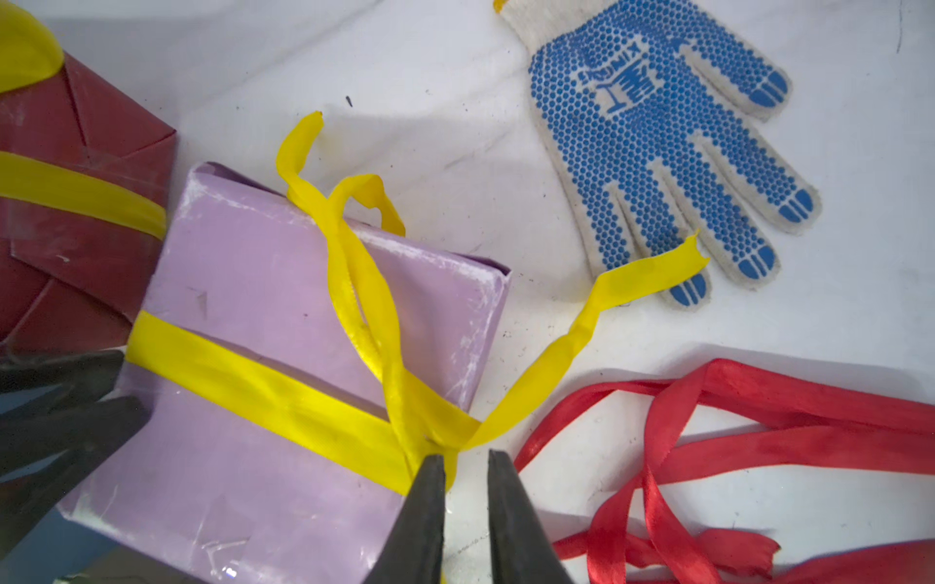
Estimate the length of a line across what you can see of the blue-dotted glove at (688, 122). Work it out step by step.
True size: about 14.1 cm
Endpoints: (558, 170), (790, 85)
Size in pixels = sqrt((790 - 558)^2 + (170 - 85)^2) = 247 px
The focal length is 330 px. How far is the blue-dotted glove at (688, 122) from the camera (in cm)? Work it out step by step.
Depth = focal length * true size / size in pixels = 330 * 14.1 / 247 = 18.8 cm
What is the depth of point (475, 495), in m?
0.187
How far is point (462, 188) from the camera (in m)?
0.204
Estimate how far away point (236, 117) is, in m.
0.218
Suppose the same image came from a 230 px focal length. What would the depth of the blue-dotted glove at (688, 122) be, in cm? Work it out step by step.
Depth = focal length * true size / size in pixels = 230 * 14.1 / 247 = 13.1 cm
